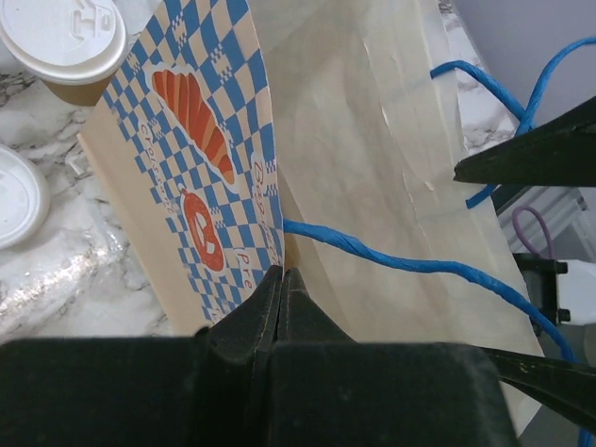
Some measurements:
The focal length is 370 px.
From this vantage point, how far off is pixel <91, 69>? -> about 29.2 cm
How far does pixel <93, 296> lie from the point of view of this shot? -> about 35.5 cm
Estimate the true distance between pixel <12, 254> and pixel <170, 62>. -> about 28.3 cm
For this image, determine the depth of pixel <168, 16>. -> about 15.5 cm
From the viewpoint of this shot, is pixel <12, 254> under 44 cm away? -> yes
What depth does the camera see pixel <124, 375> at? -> about 3.2 cm
